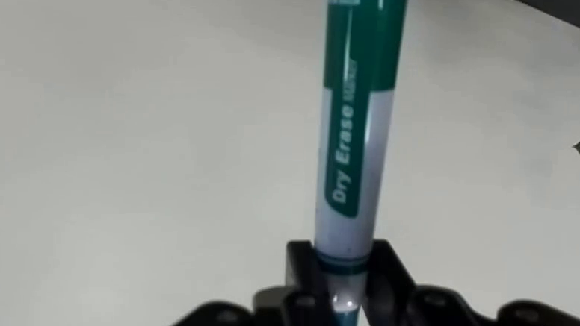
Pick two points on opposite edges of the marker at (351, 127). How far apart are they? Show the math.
Real size: about 1.7 cm
Endpoints: (320, 123), (388, 132)
Apparent size = sqrt((388 - 320)^2 + (132 - 123)^2) = 69 px
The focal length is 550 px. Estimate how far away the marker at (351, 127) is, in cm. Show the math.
Distance = focal length * real size / apparent size = 550 * 1.7 / 69 = 13.6 cm
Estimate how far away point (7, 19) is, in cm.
43.2
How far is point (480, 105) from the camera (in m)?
0.562
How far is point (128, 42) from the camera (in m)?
0.461
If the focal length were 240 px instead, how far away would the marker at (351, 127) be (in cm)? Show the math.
Distance = focal length * real size / apparent size = 240 * 1.7 / 69 = 5.9 cm
